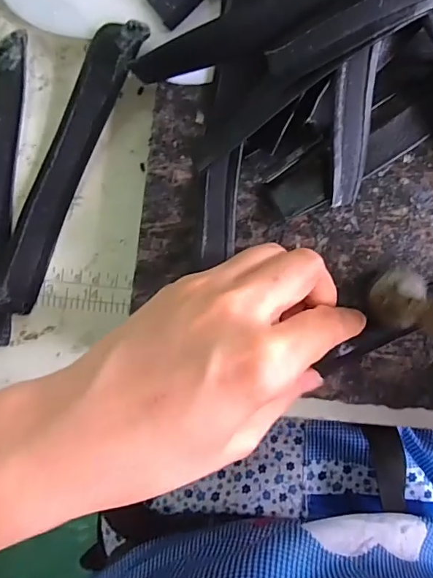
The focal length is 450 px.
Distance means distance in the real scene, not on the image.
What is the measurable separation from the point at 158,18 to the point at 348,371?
20.8 cm

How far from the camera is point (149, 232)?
0.238 m

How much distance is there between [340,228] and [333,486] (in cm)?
19.8

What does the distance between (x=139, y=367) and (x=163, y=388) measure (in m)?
0.013

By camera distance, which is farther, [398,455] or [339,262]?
[398,455]

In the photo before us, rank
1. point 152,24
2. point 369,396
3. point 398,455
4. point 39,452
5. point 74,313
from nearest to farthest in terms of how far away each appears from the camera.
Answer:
point 39,452 → point 152,24 → point 369,396 → point 74,313 → point 398,455

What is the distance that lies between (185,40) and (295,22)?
55mm

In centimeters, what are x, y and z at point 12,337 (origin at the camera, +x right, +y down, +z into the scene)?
(-11.2, 2.5, 27.3)

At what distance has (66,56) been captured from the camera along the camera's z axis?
0.251 m

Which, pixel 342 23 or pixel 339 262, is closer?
pixel 342 23

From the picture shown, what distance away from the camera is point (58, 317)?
0.271m

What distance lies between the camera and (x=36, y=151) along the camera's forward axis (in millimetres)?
259

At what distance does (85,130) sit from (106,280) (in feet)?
0.273

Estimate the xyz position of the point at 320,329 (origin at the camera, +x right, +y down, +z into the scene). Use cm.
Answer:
(4.3, 1.6, 18.1)

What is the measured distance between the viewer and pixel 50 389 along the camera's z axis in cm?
17.9

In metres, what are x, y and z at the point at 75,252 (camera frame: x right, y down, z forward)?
(-0.078, -0.022, 0.265)

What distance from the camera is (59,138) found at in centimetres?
24.9

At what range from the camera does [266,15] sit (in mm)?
199

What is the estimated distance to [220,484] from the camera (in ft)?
1.090

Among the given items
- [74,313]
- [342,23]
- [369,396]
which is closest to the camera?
[342,23]

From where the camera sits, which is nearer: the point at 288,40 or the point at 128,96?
the point at 288,40

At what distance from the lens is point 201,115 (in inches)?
8.90

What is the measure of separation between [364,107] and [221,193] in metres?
0.083
